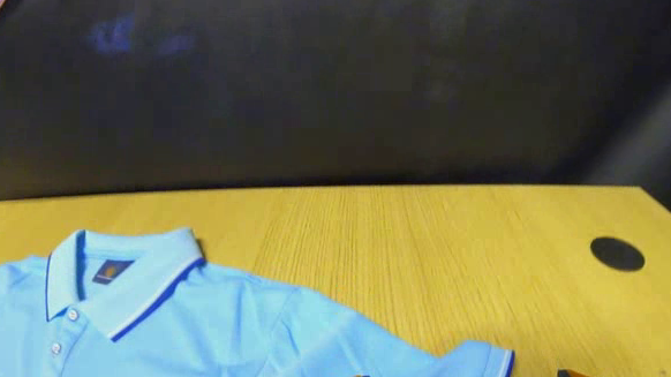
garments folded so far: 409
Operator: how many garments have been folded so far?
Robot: 409 garments
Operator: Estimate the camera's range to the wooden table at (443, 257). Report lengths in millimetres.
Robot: The depth is 258 mm.
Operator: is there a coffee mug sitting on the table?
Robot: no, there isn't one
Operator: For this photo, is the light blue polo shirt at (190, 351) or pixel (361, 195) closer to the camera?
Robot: The light blue polo shirt at (190, 351) is closer to the camera.
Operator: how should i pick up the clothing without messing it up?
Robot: lift it gently by both shoulders so the fabric hangs evenly and doesn't bunch up.
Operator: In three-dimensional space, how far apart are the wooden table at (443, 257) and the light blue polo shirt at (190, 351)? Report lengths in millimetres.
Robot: 191 mm or so.
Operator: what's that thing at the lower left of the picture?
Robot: a light blue polo shirt
